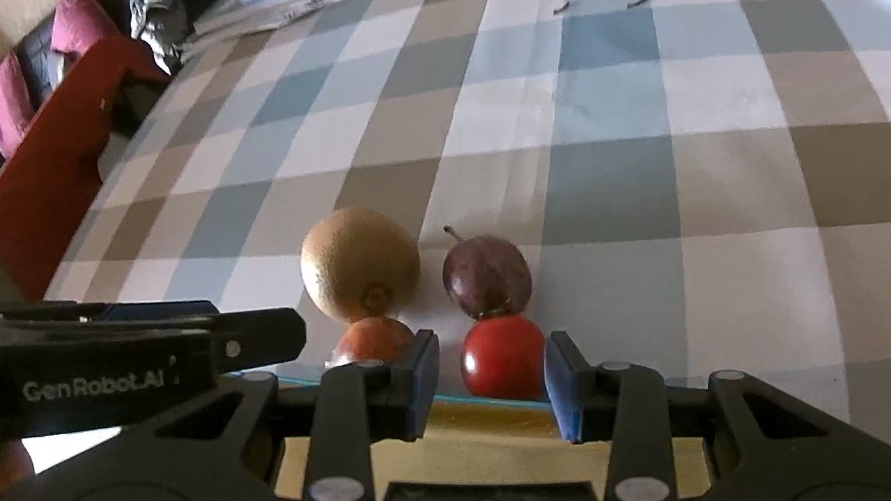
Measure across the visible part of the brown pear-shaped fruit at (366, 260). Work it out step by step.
Actual span ~ 5.3 cm
Opposite edges: (302, 275), (417, 249)
Apparent span = sqrt((417 - 302)**2 + (275 - 249)**2) = 118 px
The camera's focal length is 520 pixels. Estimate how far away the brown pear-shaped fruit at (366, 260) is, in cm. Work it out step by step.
Distance = focal length * actual span / apparent span = 520 * 5.3 / 118 = 23.4 cm
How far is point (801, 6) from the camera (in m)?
0.29
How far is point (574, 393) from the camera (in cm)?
9.6
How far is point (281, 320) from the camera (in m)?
0.16
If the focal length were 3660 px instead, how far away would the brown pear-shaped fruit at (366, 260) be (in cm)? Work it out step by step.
Distance = focal length * actual span / apparent span = 3660 * 5.3 / 118 = 164.4 cm
